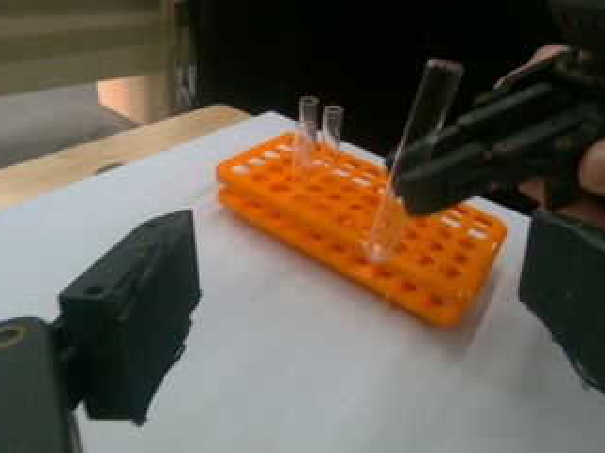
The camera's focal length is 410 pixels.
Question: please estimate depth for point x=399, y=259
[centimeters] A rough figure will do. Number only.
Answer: 30

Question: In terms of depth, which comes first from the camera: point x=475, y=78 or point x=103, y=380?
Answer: point x=103, y=380

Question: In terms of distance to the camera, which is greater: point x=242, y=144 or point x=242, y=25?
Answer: point x=242, y=25

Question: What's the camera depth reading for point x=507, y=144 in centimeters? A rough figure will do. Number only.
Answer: 17

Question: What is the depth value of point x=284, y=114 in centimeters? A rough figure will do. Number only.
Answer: 142

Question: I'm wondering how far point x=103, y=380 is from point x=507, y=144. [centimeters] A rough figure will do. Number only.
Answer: 17

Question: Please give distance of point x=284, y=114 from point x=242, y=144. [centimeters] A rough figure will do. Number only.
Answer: 94

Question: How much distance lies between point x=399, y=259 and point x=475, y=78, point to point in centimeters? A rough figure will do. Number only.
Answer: 83

